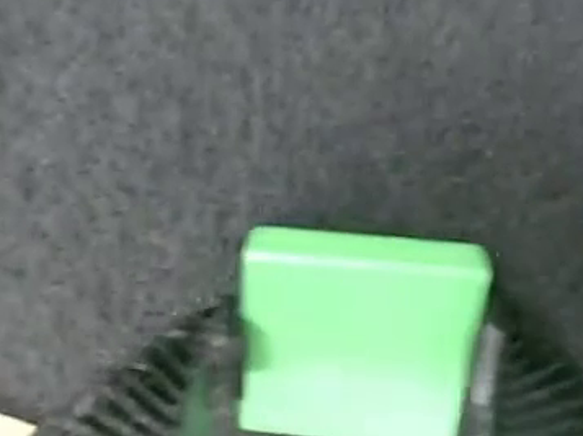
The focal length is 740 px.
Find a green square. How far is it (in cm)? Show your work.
Pixel: (363, 337)
Edges: (243, 328), (474, 349)
Size in pixels = sqrt((474 - 243)^2 + (349 - 328)^2) = 232 px
True size ≈ 3.6 cm
Depth = focal length * true size / size in pixels = 740 * 3.6 / 232 = 11.5 cm
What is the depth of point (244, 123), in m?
0.110
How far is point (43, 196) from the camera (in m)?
0.117
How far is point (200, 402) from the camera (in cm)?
10.5
